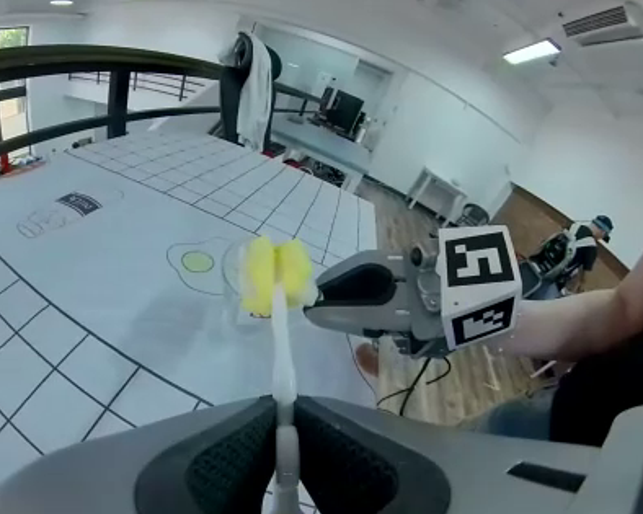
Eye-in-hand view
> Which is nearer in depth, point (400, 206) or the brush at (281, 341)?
the brush at (281, 341)
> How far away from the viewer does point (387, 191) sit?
420.0 centimetres
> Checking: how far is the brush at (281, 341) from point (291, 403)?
3.3 centimetres
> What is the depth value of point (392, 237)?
260.5 centimetres
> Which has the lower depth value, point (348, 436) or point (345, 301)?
point (348, 436)
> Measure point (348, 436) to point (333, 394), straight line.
21.0 centimetres
